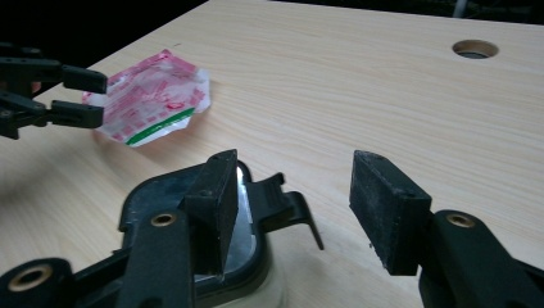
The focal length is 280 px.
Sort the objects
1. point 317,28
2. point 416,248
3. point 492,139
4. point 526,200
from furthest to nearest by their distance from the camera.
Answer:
point 317,28
point 492,139
point 526,200
point 416,248

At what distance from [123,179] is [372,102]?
28.2 cm

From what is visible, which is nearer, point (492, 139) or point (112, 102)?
point (492, 139)

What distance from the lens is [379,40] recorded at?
1.316ft

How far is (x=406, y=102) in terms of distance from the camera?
30.4cm

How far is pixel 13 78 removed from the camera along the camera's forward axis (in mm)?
267

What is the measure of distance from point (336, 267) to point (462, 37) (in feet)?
1.19

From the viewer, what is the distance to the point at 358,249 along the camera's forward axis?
0.20 metres

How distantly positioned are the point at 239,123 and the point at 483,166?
0.780 ft

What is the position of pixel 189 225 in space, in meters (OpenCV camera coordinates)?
(-0.020, 0.017, 0.067)

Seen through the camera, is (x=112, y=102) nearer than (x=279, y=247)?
No

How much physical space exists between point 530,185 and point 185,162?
30.4 cm

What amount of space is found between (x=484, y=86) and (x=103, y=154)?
43.5 centimetres

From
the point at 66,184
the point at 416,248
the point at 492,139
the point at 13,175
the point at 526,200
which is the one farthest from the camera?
the point at 13,175

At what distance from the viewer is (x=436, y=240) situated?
2.52 inches

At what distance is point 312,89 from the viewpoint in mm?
346

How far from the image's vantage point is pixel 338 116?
30.5 centimetres

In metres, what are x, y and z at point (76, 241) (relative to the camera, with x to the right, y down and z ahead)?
(-0.174, 0.079, 0.247)

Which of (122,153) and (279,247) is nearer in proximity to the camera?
(279,247)

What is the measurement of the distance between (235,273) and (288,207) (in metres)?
0.04

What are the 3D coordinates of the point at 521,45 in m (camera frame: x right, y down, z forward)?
(0.307, -0.133, 0.341)

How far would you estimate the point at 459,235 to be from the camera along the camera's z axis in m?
0.06

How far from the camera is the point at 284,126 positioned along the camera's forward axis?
30.7 centimetres
